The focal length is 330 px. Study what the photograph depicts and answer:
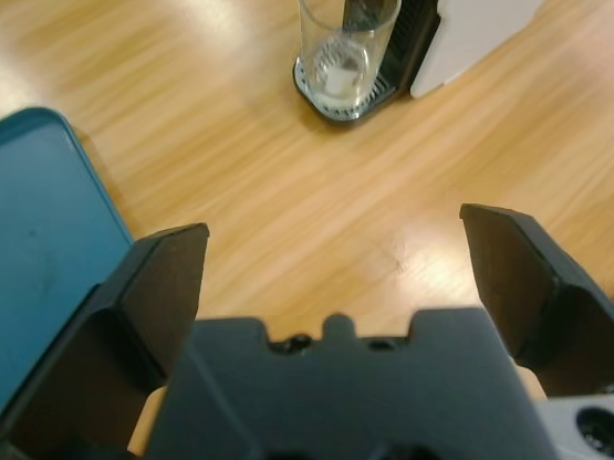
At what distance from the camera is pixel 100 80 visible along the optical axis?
0.336 meters

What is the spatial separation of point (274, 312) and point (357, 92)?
8.03 inches

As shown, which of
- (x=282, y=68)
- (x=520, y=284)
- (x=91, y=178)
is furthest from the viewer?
(x=282, y=68)

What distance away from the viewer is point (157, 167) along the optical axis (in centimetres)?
31.5

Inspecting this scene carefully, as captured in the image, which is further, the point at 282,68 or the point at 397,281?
the point at 282,68

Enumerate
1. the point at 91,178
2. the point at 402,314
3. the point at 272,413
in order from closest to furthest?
the point at 272,413, the point at 402,314, the point at 91,178

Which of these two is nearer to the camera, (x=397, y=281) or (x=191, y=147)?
(x=397, y=281)

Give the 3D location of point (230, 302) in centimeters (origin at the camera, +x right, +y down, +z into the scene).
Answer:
(-6.6, 6.3, 28.5)

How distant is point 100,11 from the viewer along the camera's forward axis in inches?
14.01

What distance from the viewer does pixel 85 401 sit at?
0.224ft

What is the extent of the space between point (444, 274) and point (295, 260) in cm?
13.8

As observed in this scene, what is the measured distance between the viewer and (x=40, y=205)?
301 mm

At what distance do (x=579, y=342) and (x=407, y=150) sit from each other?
0.924ft

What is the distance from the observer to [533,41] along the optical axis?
0.365 meters

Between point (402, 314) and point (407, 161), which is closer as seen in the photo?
point (402, 314)

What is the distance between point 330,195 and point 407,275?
10.4 cm

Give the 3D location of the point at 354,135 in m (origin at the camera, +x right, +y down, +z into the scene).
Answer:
(0.047, -0.094, 0.329)

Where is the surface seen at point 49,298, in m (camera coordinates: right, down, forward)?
(-0.213, 0.057, 0.281)

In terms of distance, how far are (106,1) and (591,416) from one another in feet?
1.572

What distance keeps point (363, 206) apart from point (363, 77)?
10.8 cm

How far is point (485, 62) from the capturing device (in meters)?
0.355

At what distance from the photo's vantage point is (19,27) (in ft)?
1.144

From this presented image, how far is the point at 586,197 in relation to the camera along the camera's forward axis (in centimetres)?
31.8
